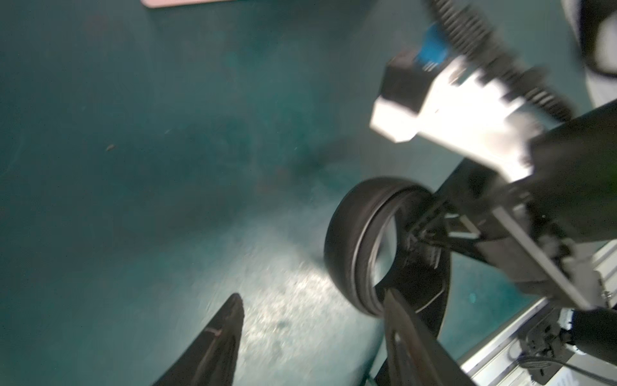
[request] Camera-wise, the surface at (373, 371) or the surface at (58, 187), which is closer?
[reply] the surface at (58, 187)
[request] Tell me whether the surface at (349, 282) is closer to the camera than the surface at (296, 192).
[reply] yes
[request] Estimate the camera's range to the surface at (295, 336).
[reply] 0.204 meters
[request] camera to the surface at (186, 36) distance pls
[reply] 0.198 meters
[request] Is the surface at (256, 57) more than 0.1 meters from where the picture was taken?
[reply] yes
